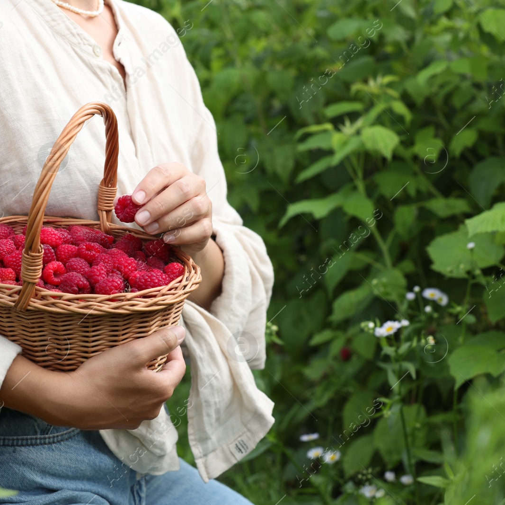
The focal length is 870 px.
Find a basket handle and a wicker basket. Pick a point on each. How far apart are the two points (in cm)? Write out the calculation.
Basket handle: pixel (46, 188), depth ≈ 81.5 cm
Wicker basket: pixel (55, 311), depth ≈ 82.0 cm
Gap in the image plane ≈ 11.6 cm
Depth gap = 82.0 − 81.5 = 0.5 cm
Straight-line distance = √(gap in the image plane² + depth gap²) = √(11.6² + 0.5²) = 11.6 cm
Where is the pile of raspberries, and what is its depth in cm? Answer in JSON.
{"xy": [70, 259], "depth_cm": 90.4}
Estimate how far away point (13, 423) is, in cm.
95.2
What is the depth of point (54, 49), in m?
1.003
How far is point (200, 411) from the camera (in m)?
1.084
